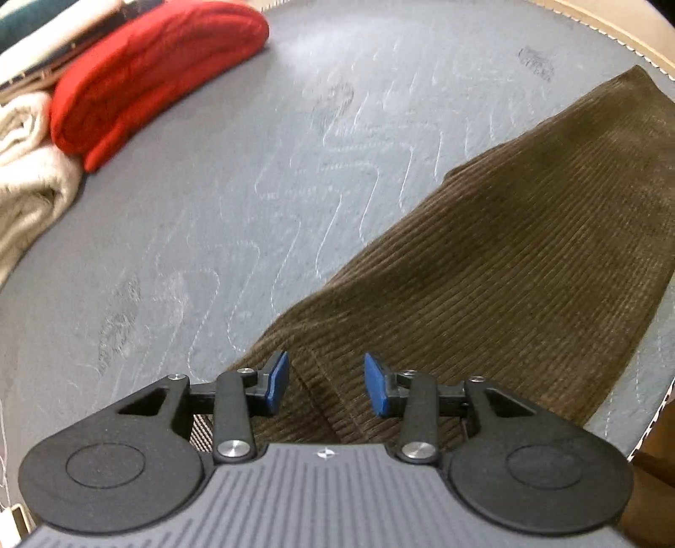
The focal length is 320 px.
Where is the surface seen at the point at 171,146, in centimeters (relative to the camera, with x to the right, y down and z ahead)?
(-30.6, -26.1, 51.1)

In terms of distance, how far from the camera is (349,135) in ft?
1.258

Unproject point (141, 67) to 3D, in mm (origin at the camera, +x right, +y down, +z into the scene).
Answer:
(-416, -474, 480)

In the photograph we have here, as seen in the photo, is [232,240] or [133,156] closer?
[232,240]

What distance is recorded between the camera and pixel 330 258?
305mm

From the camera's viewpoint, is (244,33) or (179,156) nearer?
(179,156)

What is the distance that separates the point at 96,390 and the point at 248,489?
0.401 metres

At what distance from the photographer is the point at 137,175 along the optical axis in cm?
50.2

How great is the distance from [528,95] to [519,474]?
521 millimetres

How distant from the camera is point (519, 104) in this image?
345 mm

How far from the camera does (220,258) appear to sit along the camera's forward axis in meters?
0.342

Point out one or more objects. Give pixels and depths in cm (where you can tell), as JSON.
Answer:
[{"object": "brown corduroy pants", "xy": [498, 270]}, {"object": "red folded garment", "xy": [148, 72], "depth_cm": 50.2}, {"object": "grey mattress", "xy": [262, 177], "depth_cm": 38.7}]

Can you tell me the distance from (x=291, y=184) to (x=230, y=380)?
30.9cm

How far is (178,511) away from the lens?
42 mm

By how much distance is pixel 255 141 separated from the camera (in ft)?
1.420

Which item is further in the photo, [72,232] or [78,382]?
[72,232]

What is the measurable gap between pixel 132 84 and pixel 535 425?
822 mm

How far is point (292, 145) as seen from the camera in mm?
403
